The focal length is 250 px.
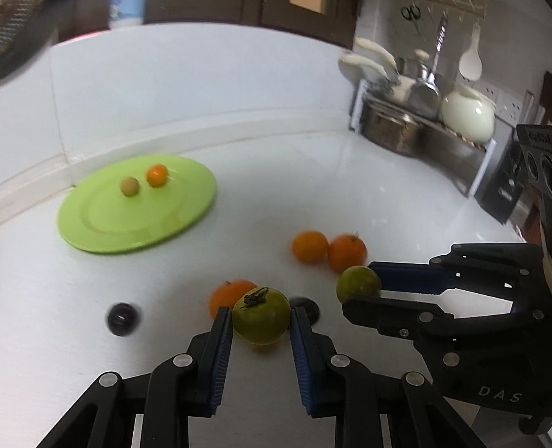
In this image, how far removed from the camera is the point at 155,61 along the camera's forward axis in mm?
311

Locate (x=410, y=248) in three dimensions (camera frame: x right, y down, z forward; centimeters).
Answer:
(17.8, 2.8, 29.9)

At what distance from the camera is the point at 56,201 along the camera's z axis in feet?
0.93

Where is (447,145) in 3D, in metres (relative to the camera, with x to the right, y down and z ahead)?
(0.547, -0.263, 0.642)

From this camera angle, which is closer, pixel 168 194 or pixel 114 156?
pixel 168 194

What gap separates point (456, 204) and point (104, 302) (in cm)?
62.3

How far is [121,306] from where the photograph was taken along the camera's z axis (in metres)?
0.16

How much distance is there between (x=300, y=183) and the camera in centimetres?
38.4

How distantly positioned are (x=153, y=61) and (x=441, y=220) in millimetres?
549

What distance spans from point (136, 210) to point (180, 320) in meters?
0.17

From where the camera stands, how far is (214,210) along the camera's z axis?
301 millimetres

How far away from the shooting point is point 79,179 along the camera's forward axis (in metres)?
0.32

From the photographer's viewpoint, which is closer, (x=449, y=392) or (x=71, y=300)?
(x=449, y=392)

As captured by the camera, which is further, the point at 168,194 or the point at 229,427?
the point at 168,194

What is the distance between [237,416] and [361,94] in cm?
74.5

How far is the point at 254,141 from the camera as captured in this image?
0.51m

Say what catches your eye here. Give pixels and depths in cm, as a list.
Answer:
- white bench (346,169): 45.6 cm
- stalked green fruit (261,314): 11.3 cm

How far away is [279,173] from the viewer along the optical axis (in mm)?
399
